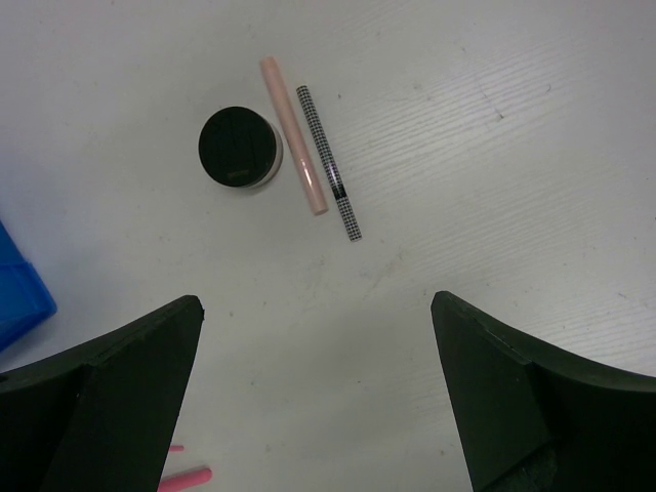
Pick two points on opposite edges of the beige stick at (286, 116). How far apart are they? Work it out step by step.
Real size ≈ 13.4 cm
Edges: (265, 57), (321, 214)
Size in the image = √((321 − 265)² + (214 − 57)²) = 167 px
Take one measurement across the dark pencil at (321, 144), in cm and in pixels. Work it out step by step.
Real size ≈ 13.1 cm
Edges: (301, 86), (356, 240)
Size in the image = √((356 − 301)² + (240 − 86)²) = 164 px
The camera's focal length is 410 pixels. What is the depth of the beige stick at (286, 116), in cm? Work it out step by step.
Depth = focal length × real size / size in the image = 410 × 13.4 / 167 = 32.9 cm
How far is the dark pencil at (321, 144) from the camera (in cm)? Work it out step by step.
Depth = focal length × real size / size in the image = 410 × 13.1 / 164 = 32.8 cm
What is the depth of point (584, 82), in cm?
28.8
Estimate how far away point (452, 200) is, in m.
0.311
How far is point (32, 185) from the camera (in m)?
0.380
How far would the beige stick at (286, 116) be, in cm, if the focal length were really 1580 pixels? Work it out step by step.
Depth = focal length × real size / size in the image = 1580 × 13.4 / 167 = 126.8 cm
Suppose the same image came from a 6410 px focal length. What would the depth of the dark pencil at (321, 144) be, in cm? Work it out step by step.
Depth = focal length × real size / size in the image = 6410 × 13.1 / 164 = 512.0 cm
